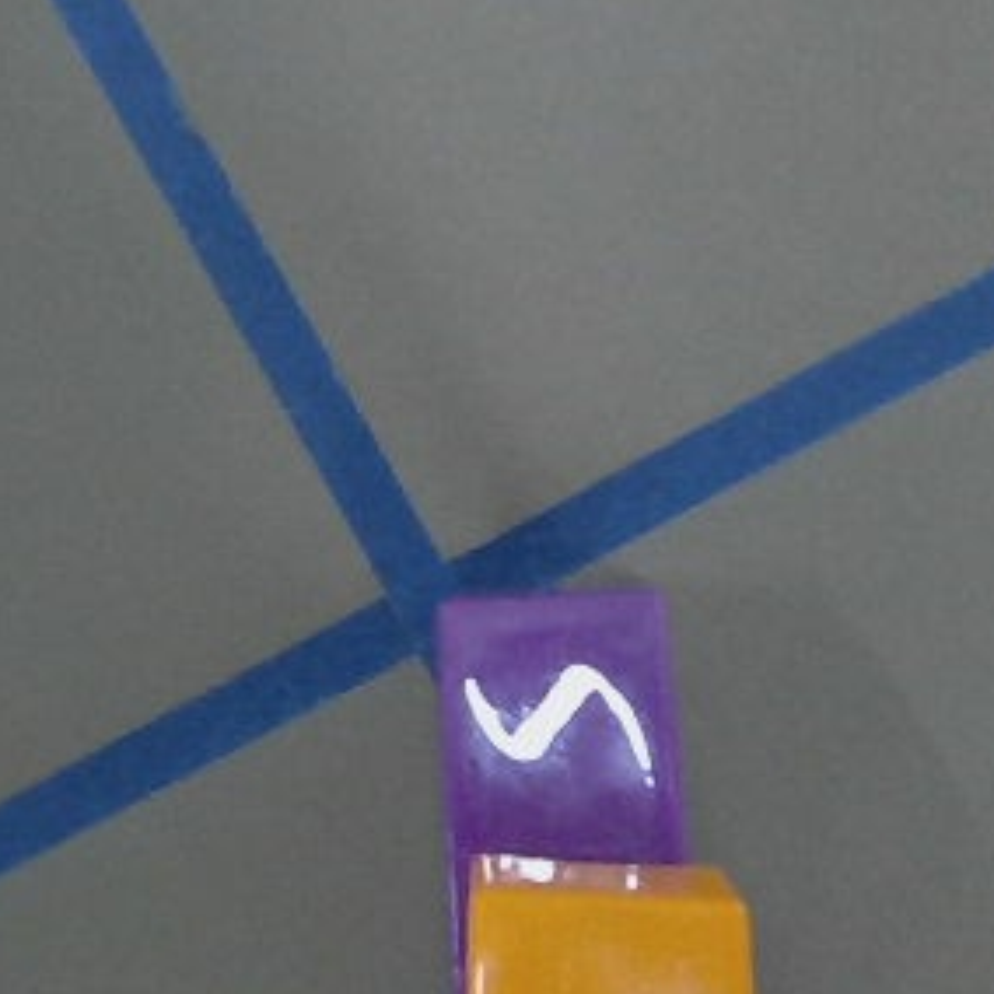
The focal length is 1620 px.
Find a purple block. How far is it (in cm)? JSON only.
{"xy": [565, 750], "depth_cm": 20.6}
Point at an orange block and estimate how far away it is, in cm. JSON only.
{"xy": [610, 974], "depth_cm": 17.4}
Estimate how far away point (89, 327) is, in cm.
25.0
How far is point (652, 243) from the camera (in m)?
0.237
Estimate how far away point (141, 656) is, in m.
0.248
